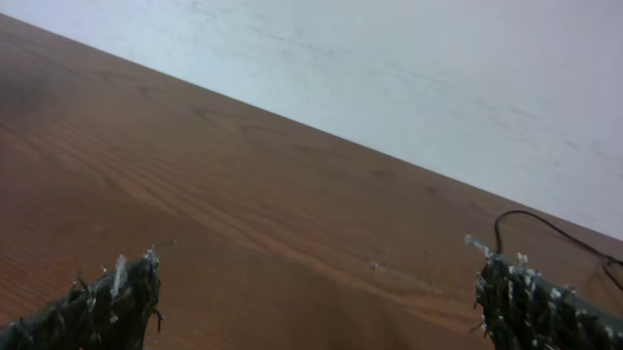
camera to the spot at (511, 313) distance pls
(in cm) The camera is 7.5 cm from the spot at (511, 313).
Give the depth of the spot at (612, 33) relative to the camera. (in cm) Roughly 45.6 cm.
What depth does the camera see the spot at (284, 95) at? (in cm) Its depth is about 62.2 cm.
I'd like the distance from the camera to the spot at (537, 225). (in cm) It's about 54.0 cm away.
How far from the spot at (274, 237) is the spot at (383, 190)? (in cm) Straight line: 21.4 cm.
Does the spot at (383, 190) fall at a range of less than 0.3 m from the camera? No.
